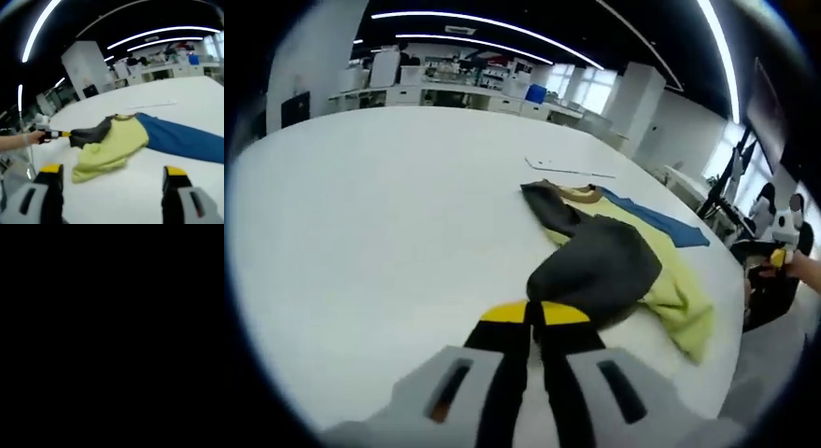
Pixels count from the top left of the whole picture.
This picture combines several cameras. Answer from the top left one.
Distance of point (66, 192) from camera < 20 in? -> yes
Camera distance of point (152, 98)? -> 579 mm
